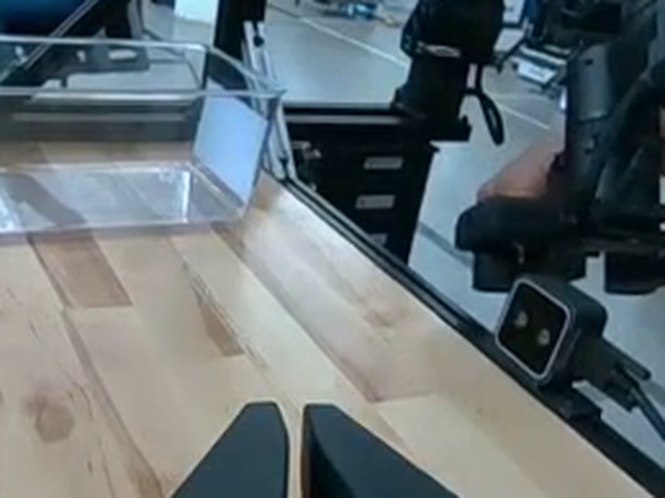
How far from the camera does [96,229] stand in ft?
1.859

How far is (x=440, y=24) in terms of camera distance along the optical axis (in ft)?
2.791

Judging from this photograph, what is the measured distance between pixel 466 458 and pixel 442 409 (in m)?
0.039

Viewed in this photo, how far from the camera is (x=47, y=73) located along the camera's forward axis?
656 mm

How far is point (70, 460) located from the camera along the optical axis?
34.3 cm

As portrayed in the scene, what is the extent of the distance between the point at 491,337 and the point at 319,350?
0.116 meters

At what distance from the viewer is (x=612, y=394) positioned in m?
0.478

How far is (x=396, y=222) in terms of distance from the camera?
0.916 meters

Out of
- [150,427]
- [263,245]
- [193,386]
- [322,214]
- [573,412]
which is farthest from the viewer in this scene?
[322,214]

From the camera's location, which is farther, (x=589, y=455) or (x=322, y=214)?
(x=322, y=214)

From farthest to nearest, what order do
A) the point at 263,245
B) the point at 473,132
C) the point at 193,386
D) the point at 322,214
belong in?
the point at 473,132 > the point at 322,214 > the point at 263,245 > the point at 193,386

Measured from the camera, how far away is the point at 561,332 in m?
0.474

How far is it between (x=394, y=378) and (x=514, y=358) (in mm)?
85

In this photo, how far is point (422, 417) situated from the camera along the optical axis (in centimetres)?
42.6

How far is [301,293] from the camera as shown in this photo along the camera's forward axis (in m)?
0.529

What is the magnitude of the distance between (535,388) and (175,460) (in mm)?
214

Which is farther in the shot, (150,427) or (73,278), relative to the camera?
(73,278)

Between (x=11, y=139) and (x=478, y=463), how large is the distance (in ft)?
1.223

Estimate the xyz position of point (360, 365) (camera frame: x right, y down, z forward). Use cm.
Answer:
(1.4, 6.5, 46.1)

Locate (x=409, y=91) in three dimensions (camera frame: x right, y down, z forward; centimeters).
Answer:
(7.8, -16.6, 90.8)

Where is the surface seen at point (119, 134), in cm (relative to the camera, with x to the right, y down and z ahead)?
(-15.7, -8.3, 60.1)

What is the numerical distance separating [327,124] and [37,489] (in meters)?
0.576
